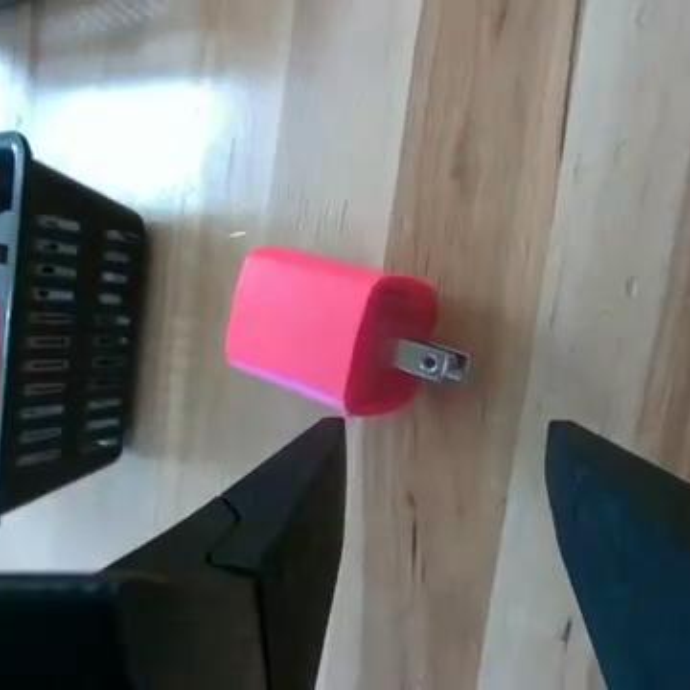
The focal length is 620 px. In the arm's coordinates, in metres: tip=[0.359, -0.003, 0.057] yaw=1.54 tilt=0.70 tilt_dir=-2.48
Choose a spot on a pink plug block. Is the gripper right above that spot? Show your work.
Pink plug block: pixel (330, 332)
Going straight down, the gripper lands at: (520, 457)
Gap right in the picture ≈ -0.031 m
Gap up in the picture ≈ 0.027 m
Picture right, in the arm's axes = (cos(yaw), sin(yaw)) = (cos(1.54), sin(1.54)) = (0.031, 1.000)
Picture up, in the arm's axes = (-sin(yaw), cos(yaw)) = (-1.000, 0.031)
Move = gap right × picture right + gap up × picture up = -0.031 × (0.031, 1.000) + 0.027 × (-1.000, 0.031) = (-0.028, -0.030) m
Goal = tip + move = (0.359, -0.003) + (-0.028, -0.030) = (0.331, -0.033) m
Distance to move = √((-0.028)² + (-0.030)²) = 0.041 m
Lined up (within 0.02 m)? 0.041 ≥ 0.02, so no
